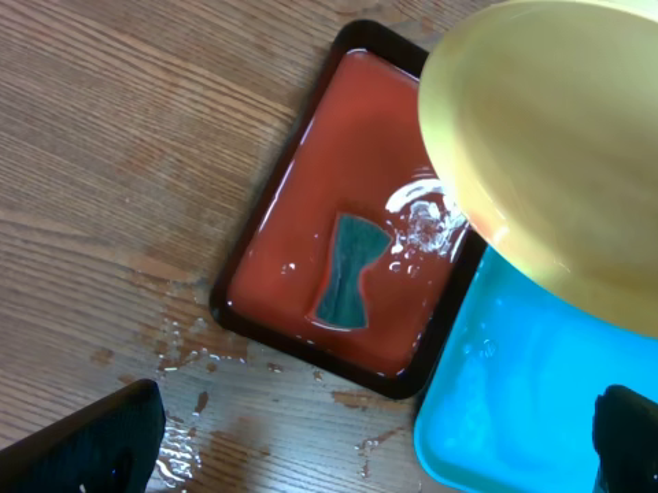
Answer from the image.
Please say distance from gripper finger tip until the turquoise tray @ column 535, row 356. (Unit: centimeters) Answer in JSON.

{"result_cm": 36.5}

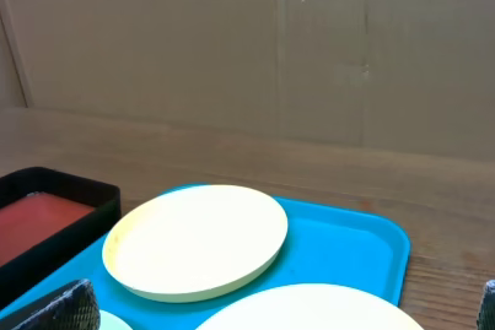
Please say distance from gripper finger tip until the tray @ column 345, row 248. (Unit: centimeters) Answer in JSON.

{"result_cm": 31.1}

